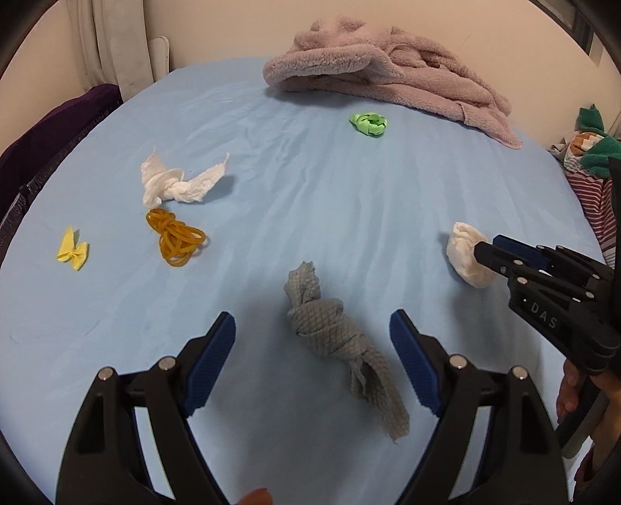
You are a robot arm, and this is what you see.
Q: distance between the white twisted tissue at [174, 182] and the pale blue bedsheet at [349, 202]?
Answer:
Best guess: 18.0cm.
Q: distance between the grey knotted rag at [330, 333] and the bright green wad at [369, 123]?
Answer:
Best guess: 27.8cm.
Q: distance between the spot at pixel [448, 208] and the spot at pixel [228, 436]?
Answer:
Best guess: 30.3cm.
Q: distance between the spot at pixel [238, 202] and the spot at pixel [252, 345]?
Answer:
Best guess: 13.6cm.
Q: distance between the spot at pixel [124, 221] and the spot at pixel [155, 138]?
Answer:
Best guess: 17.6cm.
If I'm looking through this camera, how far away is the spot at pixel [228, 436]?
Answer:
I'd say 12.2cm.
